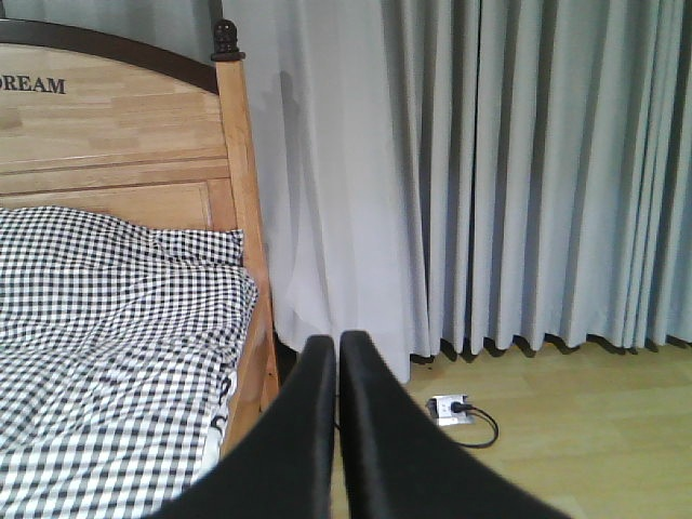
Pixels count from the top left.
Prompt: Tell me how far into the scene pixel (520, 350) sits, measured from the camera. Answer in m.
Response: 1.92 m

Prompt: Tell me how far into the scene pixel (643, 95) sits, measured from the camera. Answer in m.
Response: 1.61 m

Prompt: Tell me how far into the scene pixel (507, 78) sits, measured from the camera. Answer in m.
Response: 1.61 m

Prompt: Tell me how far into the scene pixel (124, 105) sits, measured from the camera. Answer in m.
Response: 1.37 m

Prompt: Tell me how far into the scene pixel (661, 196) sits, measured from the camera. Answer in m.
Response: 1.69 m

Prompt: Tell me how far into the scene pixel (51, 347) sits, measured from the camera. Answer in m.
Response: 1.01 m

